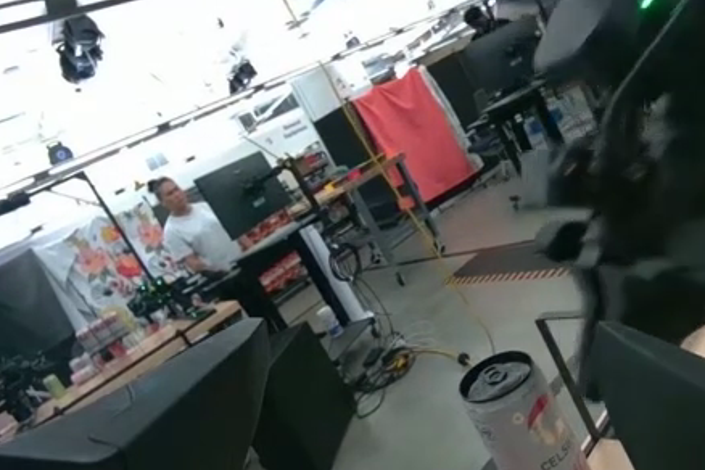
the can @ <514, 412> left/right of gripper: Right.
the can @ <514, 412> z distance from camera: 32.7 cm.
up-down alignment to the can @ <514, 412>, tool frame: Down: 15.2 cm.
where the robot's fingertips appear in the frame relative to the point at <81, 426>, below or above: Above.
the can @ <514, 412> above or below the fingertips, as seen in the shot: Below.
